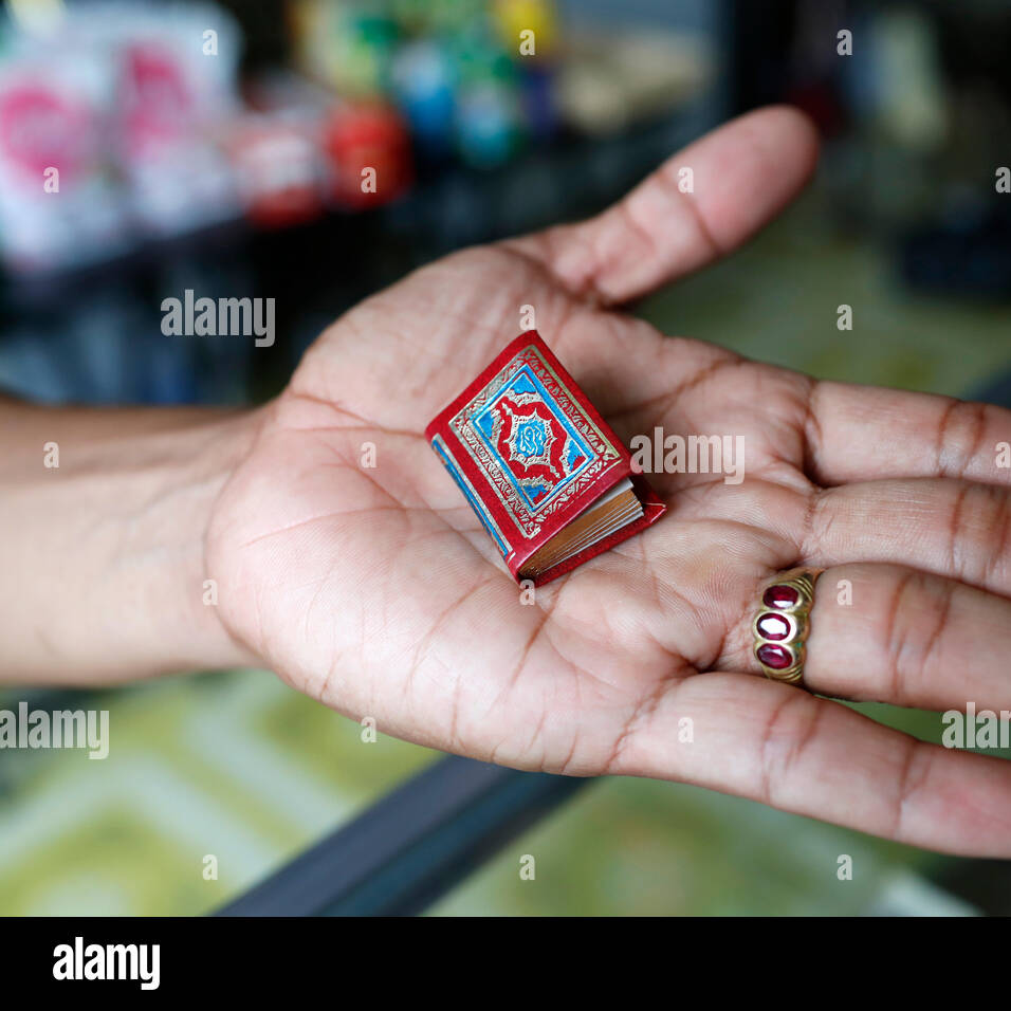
- Depth reading at the gold ring at (x=785, y=623) (centimetres)? Leave out the unit.
= 24.2
- Depth reading at the red book cover at (x=535, y=457) (centimetres)? Leave out the unit.
= 26.8
- Depth reading at pixel (x=533, y=383) (centimetres)? Leave out the unit.
= 26.9
- Depth reading at pixel (x=835, y=403) (centimetres)? Leave out the unit.
= 28.0
- Depth reading at pixel (x=598, y=244) (centimetres)? Leave out the unit.
= 31.3
- Depth reading at pixel (x=770, y=382) (centimetres)? Leave out the unit.
= 28.6
